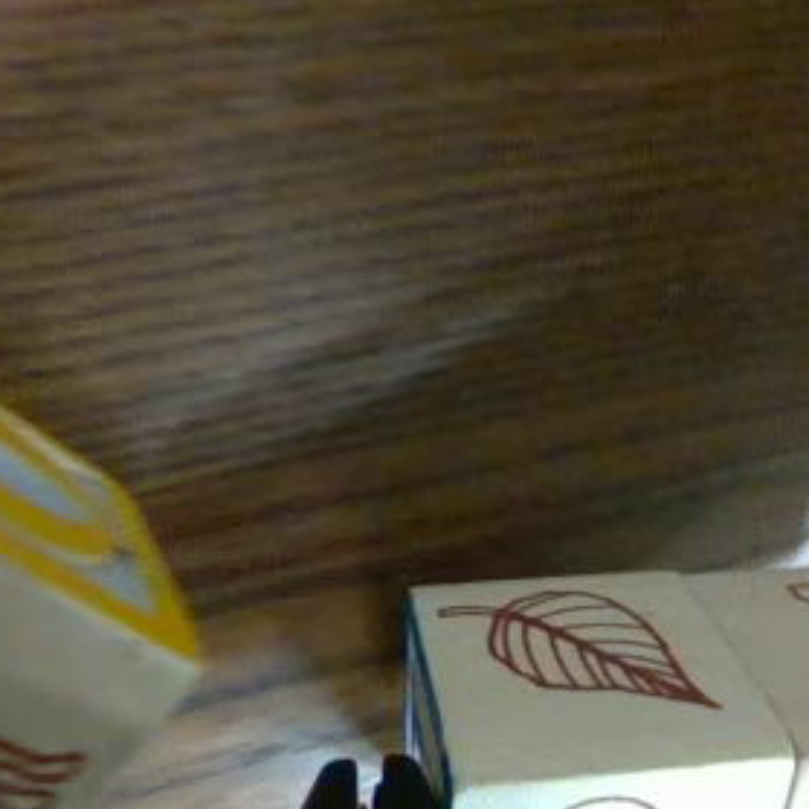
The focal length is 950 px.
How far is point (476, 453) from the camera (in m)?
0.101
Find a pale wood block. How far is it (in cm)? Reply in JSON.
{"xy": [595, 735], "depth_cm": 8.0}
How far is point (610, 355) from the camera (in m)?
0.103
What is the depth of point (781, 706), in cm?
8.3
